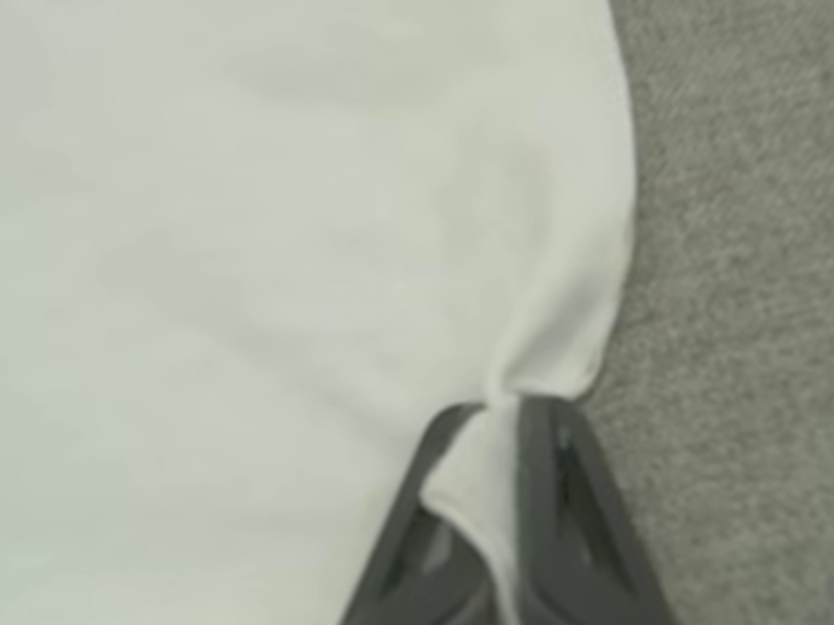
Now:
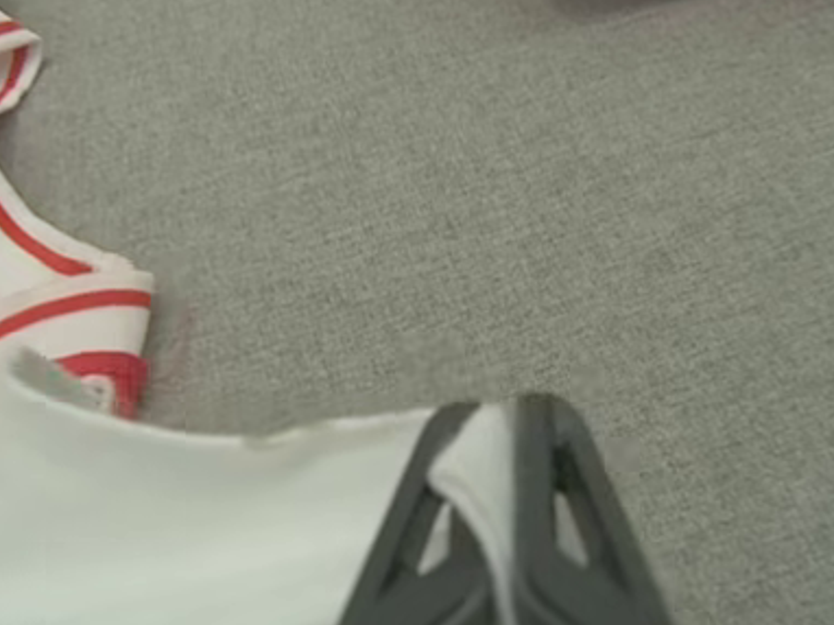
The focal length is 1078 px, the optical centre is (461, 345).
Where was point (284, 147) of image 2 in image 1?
out of view
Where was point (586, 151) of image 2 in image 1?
out of view
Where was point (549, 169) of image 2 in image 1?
out of view
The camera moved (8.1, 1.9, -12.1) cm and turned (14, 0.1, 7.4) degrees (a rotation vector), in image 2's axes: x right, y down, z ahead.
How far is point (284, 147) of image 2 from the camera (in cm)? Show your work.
Same point in image 1: out of view, so can't triangulate
Estimated depth ≈ 25.5 cm
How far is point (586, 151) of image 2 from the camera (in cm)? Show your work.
Same point in image 1: out of view, so can't triangulate
Estimated depth ≈ 23.5 cm
